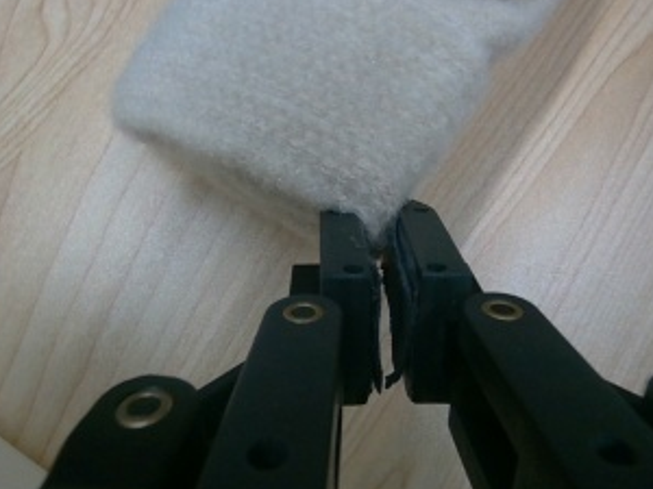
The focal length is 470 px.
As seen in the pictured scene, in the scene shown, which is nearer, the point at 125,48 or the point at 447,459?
the point at 447,459

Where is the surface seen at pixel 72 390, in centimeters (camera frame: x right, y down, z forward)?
(-6.5, 3.7, 12.2)

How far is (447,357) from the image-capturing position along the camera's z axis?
83 millimetres

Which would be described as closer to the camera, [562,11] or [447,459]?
[447,459]

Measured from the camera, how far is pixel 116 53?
0.466 ft

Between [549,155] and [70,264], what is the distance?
0.442ft

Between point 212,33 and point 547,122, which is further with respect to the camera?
point 547,122

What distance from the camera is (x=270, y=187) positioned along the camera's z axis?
0.114m

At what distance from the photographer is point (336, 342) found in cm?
6.9

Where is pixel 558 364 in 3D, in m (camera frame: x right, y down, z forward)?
(0.031, 0.016, 0.063)

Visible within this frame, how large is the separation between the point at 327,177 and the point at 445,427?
68 mm

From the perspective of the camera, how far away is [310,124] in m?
0.110

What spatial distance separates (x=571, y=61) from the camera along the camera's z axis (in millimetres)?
135

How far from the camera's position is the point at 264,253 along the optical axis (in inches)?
5.01

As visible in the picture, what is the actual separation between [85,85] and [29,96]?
0.055 ft

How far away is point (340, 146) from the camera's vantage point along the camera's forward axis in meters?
0.110

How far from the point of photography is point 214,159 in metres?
0.113

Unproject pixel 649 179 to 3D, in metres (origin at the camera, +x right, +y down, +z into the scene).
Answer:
(0.090, -0.018, 0.127)

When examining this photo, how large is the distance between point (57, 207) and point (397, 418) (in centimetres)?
10.8
